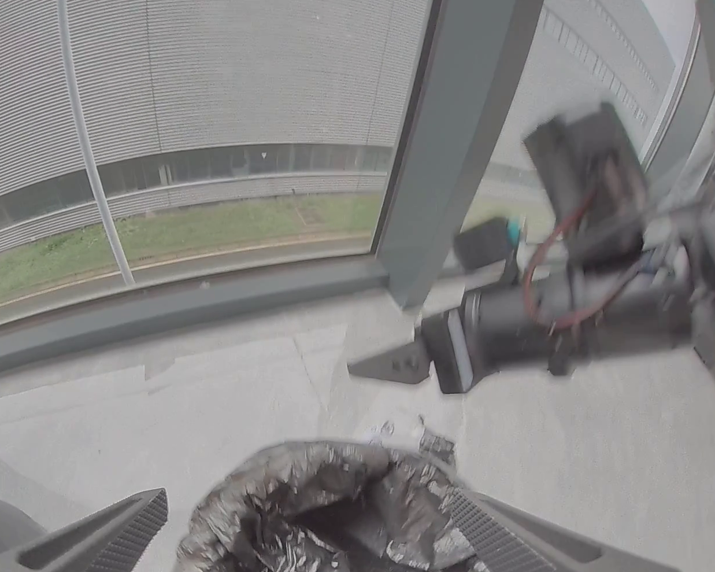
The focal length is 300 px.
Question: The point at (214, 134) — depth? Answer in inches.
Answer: 16.5 in.

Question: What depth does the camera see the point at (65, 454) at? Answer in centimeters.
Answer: 26.6 cm.

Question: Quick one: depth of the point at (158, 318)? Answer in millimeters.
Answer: 466 mm.

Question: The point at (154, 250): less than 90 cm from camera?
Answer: Yes.

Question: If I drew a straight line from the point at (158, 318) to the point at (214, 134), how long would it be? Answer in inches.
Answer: 13.0 in.

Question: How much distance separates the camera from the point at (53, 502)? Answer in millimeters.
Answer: 209 mm.

